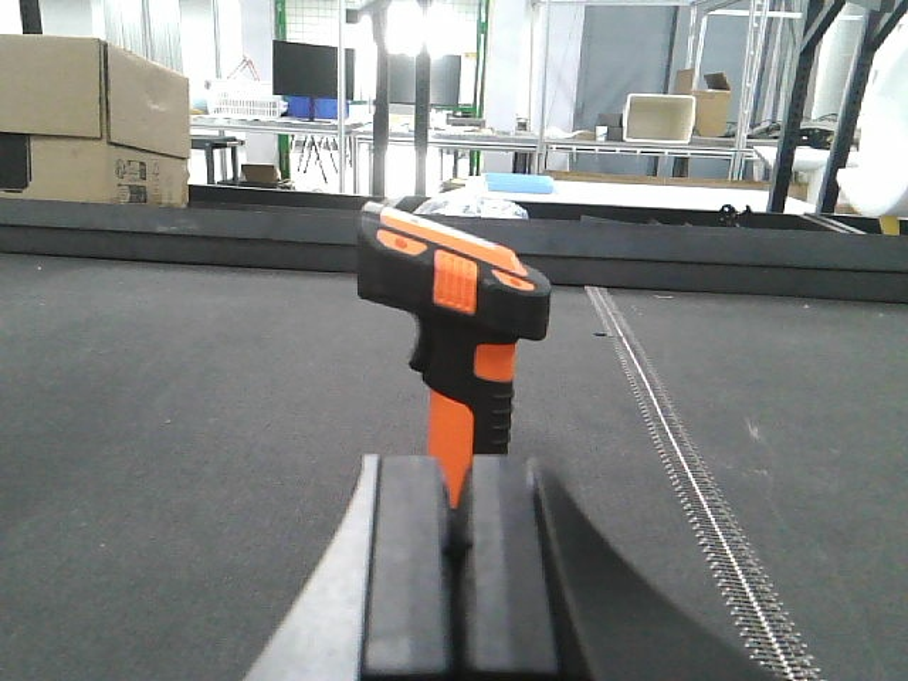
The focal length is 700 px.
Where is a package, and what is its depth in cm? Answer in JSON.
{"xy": [92, 114], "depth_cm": 96.4}
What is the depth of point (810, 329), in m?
0.809
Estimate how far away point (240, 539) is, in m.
0.397
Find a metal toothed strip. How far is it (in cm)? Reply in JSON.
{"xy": [773, 644], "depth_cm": 33.5}
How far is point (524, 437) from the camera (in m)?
0.530
